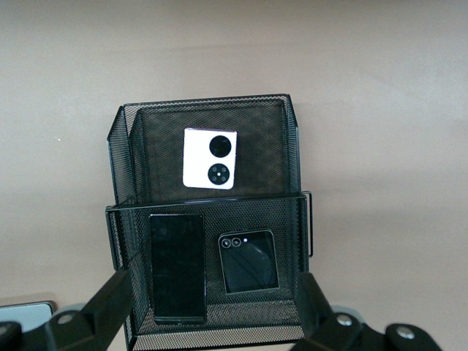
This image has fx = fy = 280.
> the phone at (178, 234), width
68 mm.
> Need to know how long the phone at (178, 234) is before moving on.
150 mm.
